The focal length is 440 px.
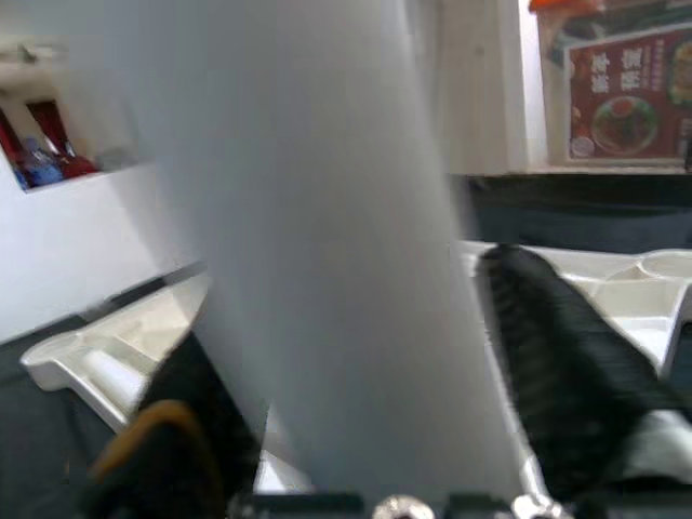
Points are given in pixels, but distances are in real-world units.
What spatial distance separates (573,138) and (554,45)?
0.145 meters

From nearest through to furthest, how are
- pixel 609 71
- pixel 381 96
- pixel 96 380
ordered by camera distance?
pixel 381 96, pixel 96 380, pixel 609 71

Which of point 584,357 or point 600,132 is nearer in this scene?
point 584,357

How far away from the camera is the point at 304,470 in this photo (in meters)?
0.066

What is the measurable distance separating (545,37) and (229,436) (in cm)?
78.8

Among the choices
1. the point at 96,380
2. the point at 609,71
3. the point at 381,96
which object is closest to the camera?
the point at 381,96

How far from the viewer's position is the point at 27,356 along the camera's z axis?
40.4 cm

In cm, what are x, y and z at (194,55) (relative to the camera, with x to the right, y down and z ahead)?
(-2.2, -2.8, 6.3)

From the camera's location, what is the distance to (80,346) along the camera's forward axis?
406 mm

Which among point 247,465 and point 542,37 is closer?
point 247,465

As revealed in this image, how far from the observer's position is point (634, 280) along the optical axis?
12.82 inches

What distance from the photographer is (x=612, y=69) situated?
622 millimetres

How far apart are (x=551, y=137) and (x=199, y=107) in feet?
2.521

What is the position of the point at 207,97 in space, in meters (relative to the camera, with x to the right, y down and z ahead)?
(-0.021, -0.023, 0.064)

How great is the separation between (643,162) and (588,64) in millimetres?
165

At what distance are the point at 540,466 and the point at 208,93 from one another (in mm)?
75

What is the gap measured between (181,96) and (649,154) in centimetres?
73.3

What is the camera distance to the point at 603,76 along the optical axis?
0.633 m

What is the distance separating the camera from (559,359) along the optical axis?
6.6 cm

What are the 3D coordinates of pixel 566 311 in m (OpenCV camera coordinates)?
(0.034, 0.009, 0.068)

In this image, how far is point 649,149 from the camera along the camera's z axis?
2.049 ft

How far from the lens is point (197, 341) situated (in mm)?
67

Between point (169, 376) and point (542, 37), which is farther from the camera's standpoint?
point (542, 37)
